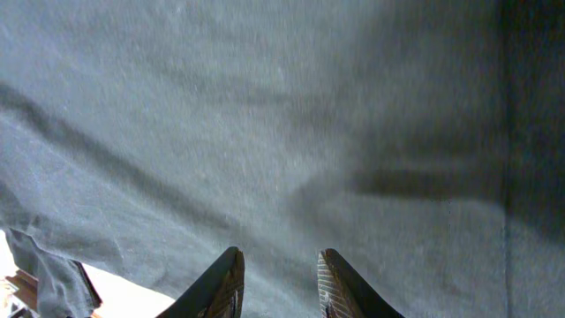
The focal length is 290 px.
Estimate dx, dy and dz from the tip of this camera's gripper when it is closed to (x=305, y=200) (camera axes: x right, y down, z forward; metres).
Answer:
(0.012, -0.015, 0.035)

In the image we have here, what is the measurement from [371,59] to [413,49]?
0.013m

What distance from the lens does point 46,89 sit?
19.8cm

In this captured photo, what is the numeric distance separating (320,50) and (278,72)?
0.019m

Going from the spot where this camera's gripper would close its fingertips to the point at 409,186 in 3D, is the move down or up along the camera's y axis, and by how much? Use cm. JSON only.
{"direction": "up", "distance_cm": 2.4}

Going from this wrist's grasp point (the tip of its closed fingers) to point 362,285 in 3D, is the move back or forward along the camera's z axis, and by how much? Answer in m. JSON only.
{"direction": "back", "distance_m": 0.029}

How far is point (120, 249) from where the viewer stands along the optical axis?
0.244 m

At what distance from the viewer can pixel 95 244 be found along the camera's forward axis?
0.860 ft

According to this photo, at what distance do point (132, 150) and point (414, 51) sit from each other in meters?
0.163

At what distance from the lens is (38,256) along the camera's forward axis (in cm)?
34.2

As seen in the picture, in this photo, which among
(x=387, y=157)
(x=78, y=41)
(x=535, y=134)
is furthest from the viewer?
(x=78, y=41)

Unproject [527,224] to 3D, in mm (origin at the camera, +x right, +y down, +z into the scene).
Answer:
(79, 21, 91)

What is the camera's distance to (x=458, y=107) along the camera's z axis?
0.088 meters

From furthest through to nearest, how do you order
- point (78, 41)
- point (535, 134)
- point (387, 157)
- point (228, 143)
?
point (78, 41)
point (228, 143)
point (387, 157)
point (535, 134)

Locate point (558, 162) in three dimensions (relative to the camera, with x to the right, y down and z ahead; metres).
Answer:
(0.079, 0.001, 0.081)

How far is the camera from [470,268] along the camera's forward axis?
10.6 centimetres

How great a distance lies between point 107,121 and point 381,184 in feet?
0.546

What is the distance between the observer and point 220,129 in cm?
13.7

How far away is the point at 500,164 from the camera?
0.088 m

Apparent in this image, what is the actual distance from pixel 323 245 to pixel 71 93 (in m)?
0.184

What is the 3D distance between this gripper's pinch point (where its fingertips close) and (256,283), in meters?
0.088

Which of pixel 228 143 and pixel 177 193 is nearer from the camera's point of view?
pixel 228 143

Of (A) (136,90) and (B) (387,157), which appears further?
(A) (136,90)

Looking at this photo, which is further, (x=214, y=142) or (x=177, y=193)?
(x=177, y=193)

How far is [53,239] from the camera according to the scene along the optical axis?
0.295 meters

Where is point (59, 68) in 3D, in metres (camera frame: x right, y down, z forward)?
(-0.140, -0.057, 0.180)

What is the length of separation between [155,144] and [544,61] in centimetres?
16.8
